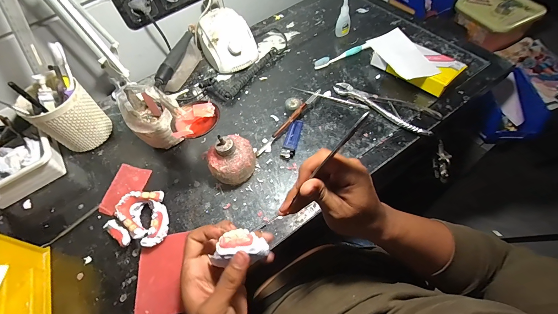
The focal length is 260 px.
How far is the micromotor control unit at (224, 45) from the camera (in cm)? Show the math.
Edge pixels: (211, 10), (241, 70)
Physical span across the line of sight ≈ 15.0 cm
Span in the image = √((241 - 211)² + (70 - 10)²) = 67 px
Distance = focal length × physical span / span in the image = 260 × 15.0 / 67 = 58.2 cm
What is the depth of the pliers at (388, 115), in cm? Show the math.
Edge pixels: (335, 83), (432, 134)
Physical span across the line of sight ≈ 20.7 cm
Span in the image = √((432 - 335)² + (134 - 83)²) = 110 px
Distance = focal length × physical span / span in the image = 260 × 20.7 / 110 = 48.9 cm
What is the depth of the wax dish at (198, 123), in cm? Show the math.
Edge pixels: (172, 119), (218, 119)
Physical span across the line of sight ≈ 6.8 cm
Span in the image = 218 - 172 = 46 px
Distance = focal length × physical span / span in the image = 260 × 6.8 / 46 = 38.4 cm
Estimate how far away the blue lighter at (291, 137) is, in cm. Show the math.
Edge pixels: (298, 120), (285, 159)
Physical span across the line of sight ≈ 7.5 cm
Span in the image = √((298 - 285)² + (159 - 120)²) = 41 px
Distance = focal length × physical span / span in the image = 260 × 7.5 / 41 = 47.6 cm
